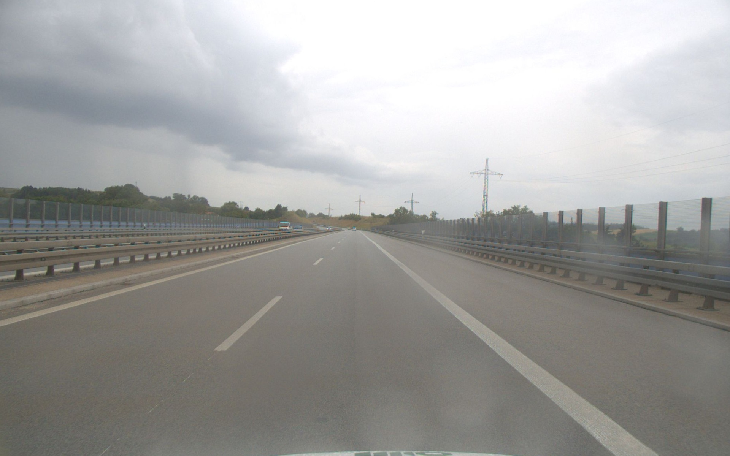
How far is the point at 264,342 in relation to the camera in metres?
8.03

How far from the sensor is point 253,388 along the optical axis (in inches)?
231

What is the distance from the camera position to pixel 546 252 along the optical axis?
73.7 feet

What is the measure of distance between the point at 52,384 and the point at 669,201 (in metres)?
15.0

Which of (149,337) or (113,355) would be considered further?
(149,337)

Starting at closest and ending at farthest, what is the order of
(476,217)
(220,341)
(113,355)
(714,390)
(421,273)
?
(714,390), (113,355), (220,341), (421,273), (476,217)

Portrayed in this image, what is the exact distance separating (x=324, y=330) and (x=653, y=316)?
5.94 m

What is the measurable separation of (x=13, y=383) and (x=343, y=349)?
3561 millimetres

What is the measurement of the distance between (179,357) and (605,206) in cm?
1633

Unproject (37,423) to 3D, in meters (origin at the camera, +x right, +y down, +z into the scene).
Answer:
(-2.52, 1.43, 4.64)

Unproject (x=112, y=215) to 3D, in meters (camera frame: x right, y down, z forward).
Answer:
(-23.31, -0.74, 55.38)

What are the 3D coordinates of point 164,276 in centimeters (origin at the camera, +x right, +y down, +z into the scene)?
(-596, 143, 1773)

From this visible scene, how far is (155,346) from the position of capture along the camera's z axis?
7.70 m

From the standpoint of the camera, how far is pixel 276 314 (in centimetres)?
1062

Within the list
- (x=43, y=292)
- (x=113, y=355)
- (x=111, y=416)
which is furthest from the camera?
(x=43, y=292)

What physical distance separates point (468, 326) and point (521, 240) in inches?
838

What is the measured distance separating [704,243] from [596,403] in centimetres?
1039

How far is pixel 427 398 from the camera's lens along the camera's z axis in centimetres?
549

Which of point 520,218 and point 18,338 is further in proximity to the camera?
point 520,218

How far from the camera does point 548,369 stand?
6676mm

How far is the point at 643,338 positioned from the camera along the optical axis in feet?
28.2

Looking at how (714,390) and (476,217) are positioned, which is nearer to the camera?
(714,390)

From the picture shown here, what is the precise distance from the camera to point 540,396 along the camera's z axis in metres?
5.73
